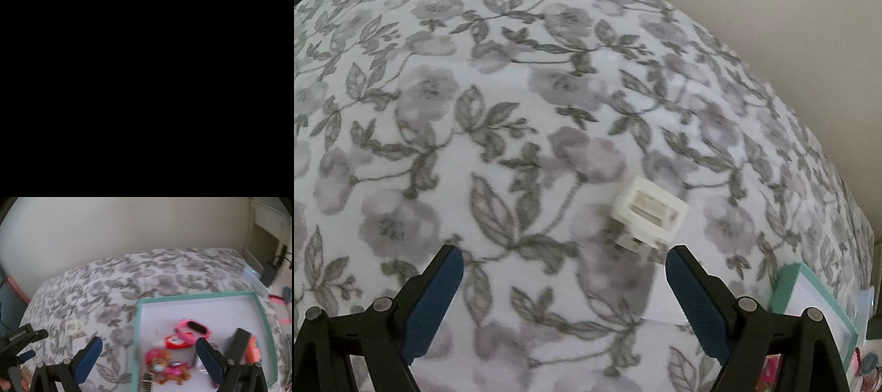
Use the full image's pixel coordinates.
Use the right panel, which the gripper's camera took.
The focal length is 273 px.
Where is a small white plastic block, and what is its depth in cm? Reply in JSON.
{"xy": [646, 214], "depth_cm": 19.3}
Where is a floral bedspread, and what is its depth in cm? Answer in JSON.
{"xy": [474, 117], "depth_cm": 22.2}
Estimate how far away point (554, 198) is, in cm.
20.9
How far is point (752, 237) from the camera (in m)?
0.226
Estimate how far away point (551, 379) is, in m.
0.156
